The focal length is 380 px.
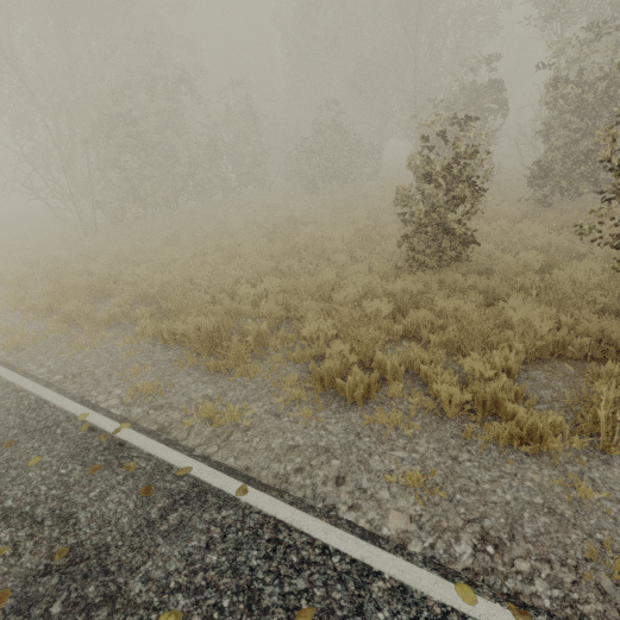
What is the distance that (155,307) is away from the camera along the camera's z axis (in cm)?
745

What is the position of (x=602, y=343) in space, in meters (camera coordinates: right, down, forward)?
(4.02, 0.47, 5.57)

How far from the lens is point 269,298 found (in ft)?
24.7

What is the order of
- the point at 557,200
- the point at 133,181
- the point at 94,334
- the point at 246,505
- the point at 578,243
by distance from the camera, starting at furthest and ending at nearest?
the point at 133,181 > the point at 557,200 > the point at 578,243 > the point at 94,334 > the point at 246,505

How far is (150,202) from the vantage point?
676 inches

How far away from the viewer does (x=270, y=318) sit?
6.89 m

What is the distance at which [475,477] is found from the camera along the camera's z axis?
3672 mm

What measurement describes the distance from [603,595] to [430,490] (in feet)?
4.16

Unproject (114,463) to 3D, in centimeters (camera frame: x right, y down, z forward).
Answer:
(-206, 161, 383)

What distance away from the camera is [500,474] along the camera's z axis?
3696 mm

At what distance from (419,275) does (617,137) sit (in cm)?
346

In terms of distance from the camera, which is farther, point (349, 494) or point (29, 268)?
point (29, 268)

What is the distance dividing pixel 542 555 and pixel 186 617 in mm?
2638

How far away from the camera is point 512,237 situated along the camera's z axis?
10698 millimetres

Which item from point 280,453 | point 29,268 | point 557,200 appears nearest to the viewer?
point 280,453

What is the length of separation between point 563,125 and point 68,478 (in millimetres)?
13850

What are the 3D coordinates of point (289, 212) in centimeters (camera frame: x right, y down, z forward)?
(-88, -397, 1557)

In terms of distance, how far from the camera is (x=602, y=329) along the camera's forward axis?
18.2ft

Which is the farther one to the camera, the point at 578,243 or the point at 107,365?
the point at 578,243

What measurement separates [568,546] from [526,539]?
0.92ft

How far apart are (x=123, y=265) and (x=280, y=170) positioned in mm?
20912

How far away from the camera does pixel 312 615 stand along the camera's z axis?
8.12ft

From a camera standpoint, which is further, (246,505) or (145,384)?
(145,384)
